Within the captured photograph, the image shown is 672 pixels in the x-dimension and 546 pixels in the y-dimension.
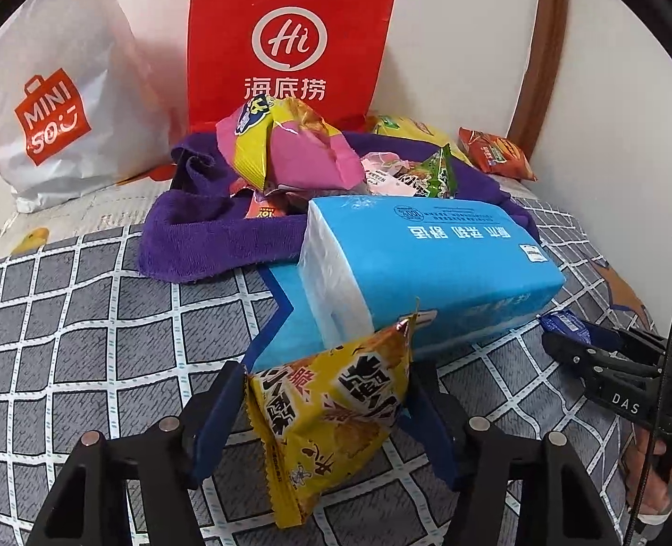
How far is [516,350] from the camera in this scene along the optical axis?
168mm

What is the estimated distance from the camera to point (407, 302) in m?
0.107

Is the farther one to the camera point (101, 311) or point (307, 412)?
point (101, 311)

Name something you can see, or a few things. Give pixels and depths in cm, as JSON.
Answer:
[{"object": "yellow snack bag", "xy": [328, 416], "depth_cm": 8.1}]

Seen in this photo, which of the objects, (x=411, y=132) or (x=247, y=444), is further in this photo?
(x=411, y=132)

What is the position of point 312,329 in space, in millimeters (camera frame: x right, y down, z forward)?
(-13, 31, 156)

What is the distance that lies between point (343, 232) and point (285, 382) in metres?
0.069

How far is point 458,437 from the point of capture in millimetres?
66

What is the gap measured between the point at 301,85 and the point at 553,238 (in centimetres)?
38.1

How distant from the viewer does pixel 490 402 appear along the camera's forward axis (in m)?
0.137

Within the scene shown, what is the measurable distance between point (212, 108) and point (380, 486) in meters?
0.370

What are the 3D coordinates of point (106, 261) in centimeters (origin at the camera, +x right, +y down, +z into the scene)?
(-16.0, -1.1, 15.8)

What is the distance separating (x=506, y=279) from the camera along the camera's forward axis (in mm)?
130

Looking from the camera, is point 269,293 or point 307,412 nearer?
point 307,412

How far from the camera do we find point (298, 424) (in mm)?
81

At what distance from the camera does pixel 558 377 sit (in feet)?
0.512

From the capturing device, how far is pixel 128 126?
22.1cm

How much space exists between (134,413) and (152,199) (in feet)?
0.693
